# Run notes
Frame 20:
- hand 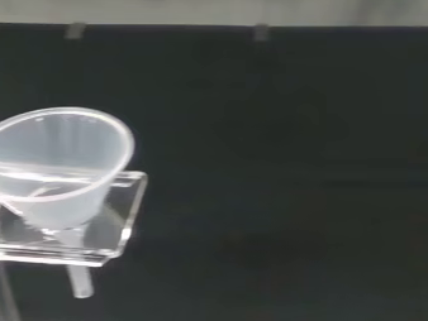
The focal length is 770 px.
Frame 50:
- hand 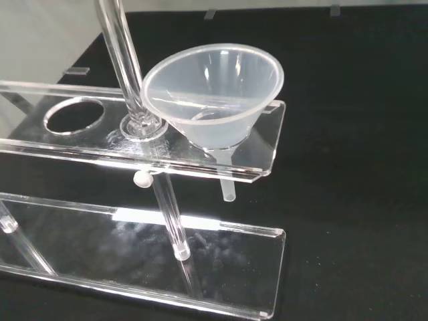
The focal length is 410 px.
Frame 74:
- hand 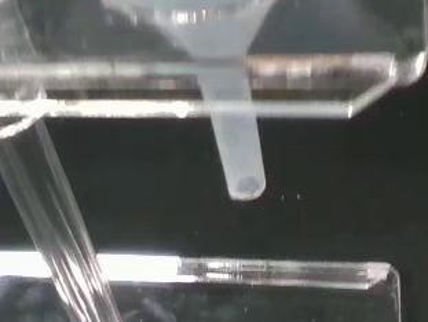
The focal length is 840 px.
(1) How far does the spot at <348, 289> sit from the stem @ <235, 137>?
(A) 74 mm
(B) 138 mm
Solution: (B) 138 mm
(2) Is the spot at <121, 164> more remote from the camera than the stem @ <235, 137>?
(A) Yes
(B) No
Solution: (A) Yes
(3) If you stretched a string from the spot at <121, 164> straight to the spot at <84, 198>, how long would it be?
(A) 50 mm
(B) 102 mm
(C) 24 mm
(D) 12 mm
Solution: (C) 24 mm
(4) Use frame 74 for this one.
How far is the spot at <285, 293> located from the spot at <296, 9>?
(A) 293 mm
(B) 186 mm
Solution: (B) 186 mm
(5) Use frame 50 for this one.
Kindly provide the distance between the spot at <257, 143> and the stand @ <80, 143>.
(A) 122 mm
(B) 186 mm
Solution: (A) 122 mm
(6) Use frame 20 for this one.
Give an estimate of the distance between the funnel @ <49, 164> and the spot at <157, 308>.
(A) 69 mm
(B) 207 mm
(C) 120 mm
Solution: (B) 207 mm
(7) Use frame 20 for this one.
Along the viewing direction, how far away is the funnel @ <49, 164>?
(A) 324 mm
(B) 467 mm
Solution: (B) 467 mm
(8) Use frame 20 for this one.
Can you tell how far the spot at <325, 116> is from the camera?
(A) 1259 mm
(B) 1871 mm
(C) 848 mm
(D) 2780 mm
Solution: (C) 848 mm
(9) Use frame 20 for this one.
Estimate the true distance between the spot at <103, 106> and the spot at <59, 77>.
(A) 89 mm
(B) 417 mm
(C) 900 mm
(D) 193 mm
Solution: (A) 89 mm
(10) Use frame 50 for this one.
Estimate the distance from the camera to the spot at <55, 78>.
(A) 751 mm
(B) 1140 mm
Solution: (A) 751 mm
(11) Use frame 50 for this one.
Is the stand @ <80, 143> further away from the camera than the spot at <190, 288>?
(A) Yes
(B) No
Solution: (B) No
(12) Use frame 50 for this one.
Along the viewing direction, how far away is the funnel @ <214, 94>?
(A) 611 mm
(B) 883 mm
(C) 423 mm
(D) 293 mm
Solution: (D) 293 mm
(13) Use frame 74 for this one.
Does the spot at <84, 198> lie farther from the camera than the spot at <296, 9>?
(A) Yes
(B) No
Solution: (A) Yes
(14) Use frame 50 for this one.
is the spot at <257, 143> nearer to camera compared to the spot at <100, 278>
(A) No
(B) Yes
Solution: (B) Yes
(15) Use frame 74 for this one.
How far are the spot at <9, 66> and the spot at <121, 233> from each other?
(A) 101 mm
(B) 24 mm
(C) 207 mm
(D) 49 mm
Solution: (C) 207 mm
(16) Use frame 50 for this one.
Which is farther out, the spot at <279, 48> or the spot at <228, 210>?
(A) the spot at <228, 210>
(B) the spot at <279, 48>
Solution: (B) the spot at <279, 48>
